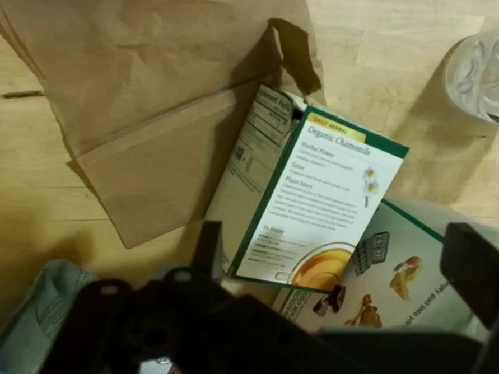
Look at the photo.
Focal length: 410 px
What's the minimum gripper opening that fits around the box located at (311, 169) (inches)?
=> 3.9 in
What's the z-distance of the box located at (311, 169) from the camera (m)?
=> 0.232 m
